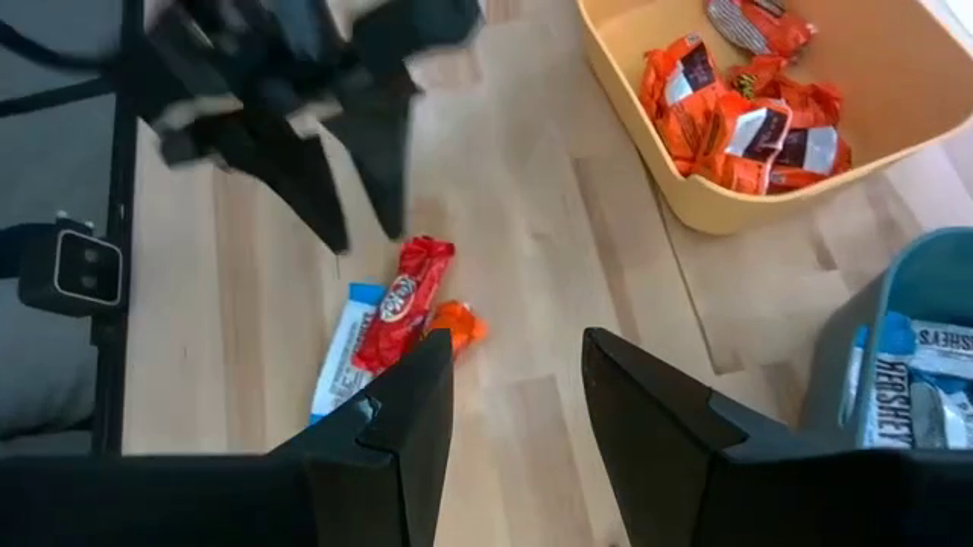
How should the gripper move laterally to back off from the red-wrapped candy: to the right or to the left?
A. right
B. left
A
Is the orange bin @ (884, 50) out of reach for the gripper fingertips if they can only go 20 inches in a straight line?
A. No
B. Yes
A
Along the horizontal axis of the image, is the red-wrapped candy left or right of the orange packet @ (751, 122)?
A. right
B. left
B
